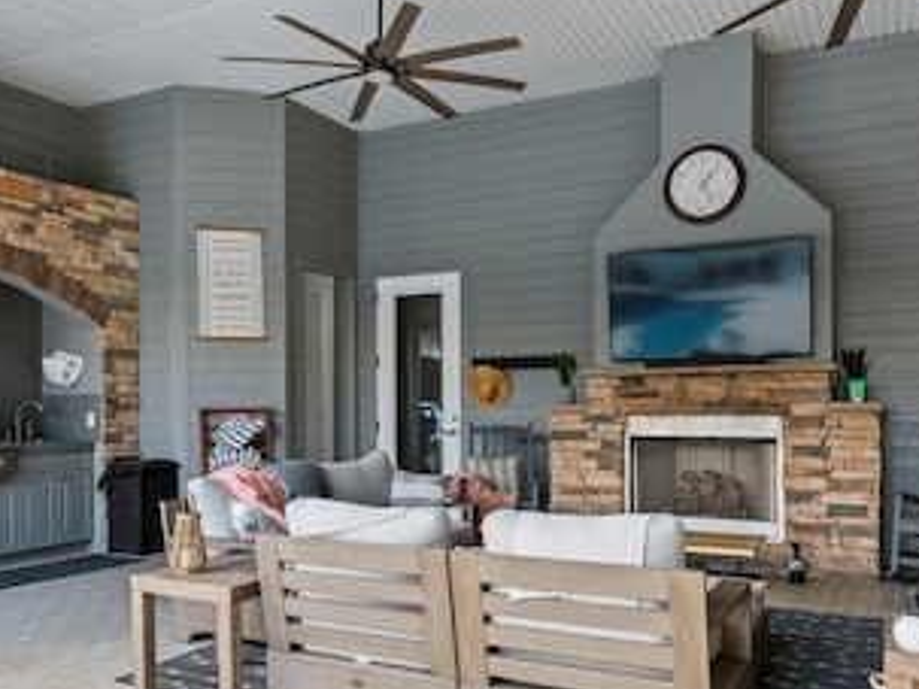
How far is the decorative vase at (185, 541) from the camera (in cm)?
368.2
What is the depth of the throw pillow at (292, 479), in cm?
550.0
